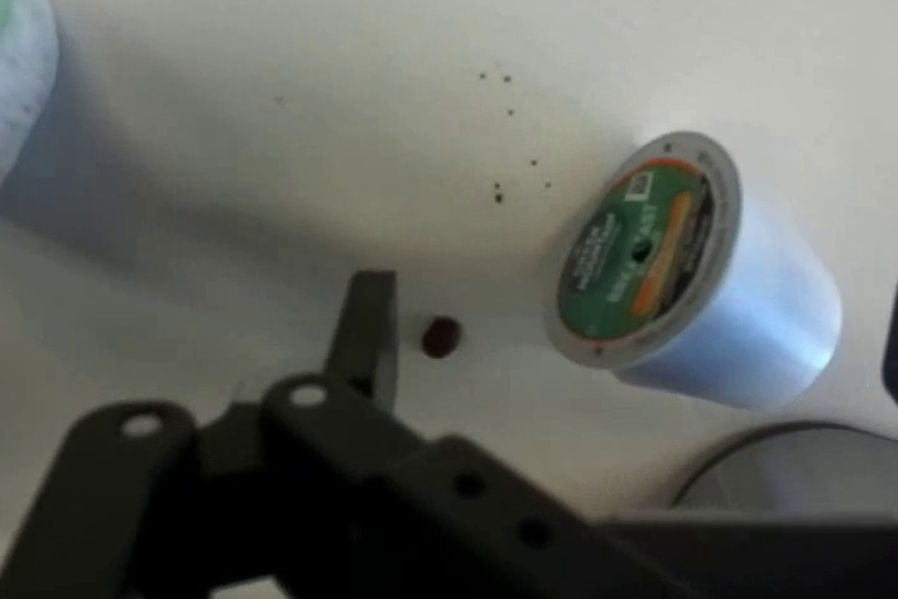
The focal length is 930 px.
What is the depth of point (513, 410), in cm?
22.8
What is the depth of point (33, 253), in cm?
20.1
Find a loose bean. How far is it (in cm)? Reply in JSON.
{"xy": [441, 336], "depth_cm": 21.5}
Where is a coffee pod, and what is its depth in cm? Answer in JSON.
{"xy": [705, 297], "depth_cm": 15.6}
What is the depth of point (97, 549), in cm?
8.8
